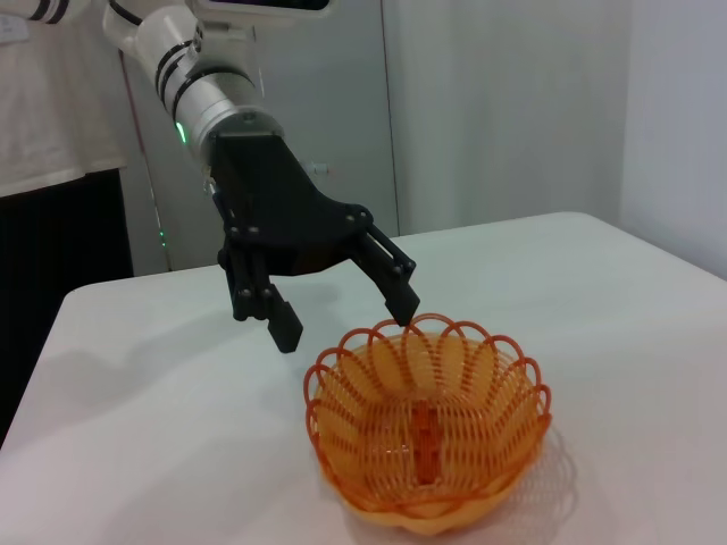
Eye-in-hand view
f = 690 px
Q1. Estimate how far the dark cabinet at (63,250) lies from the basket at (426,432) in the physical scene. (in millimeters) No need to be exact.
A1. 946mm

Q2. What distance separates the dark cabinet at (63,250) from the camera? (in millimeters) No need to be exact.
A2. 1179mm

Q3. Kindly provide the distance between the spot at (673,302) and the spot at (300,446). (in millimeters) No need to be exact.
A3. 361mm

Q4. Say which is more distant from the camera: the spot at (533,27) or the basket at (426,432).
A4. the spot at (533,27)

